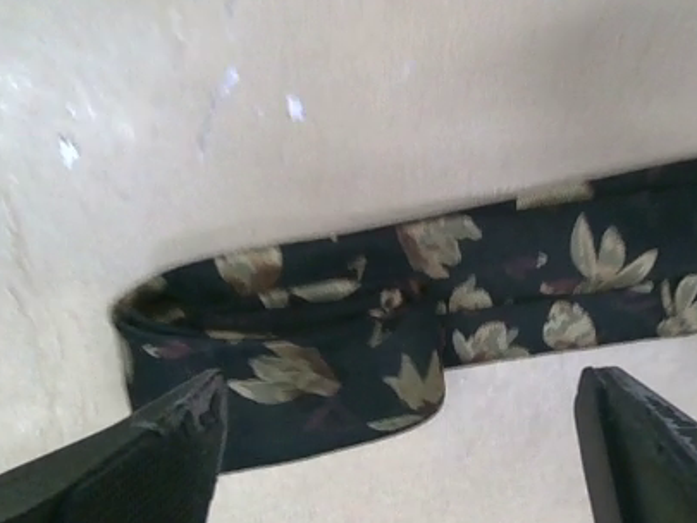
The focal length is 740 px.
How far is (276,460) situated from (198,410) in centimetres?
9.3

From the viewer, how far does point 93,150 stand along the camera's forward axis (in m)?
0.24

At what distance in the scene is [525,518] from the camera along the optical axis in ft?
0.92

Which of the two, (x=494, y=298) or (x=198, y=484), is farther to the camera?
(x=494, y=298)

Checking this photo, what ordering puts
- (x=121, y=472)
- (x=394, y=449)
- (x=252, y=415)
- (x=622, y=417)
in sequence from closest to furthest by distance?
(x=121, y=472) → (x=622, y=417) → (x=252, y=415) → (x=394, y=449)

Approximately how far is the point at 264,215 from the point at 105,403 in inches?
3.27

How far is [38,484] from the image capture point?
95 millimetres

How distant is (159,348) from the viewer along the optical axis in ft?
0.69

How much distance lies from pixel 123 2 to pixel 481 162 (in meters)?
0.12

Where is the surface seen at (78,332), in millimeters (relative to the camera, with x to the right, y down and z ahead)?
(-87, 23, 256)

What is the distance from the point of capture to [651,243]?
244 mm

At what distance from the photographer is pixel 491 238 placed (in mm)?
240

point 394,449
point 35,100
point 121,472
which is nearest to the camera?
point 121,472

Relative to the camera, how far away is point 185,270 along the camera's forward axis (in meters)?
0.24

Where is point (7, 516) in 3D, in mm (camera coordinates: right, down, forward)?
(-35, 27, 82)

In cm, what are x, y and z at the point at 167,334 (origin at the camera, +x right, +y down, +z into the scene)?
(-5.0, 2.1, 21.8)

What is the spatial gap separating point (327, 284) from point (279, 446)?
0.06m

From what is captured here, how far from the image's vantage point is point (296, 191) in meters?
0.25

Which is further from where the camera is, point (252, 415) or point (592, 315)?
point (592, 315)

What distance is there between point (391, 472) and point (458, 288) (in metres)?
0.08

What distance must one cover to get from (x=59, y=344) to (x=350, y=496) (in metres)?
0.11

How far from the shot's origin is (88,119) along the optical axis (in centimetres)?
24.2

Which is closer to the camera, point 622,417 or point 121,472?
point 121,472
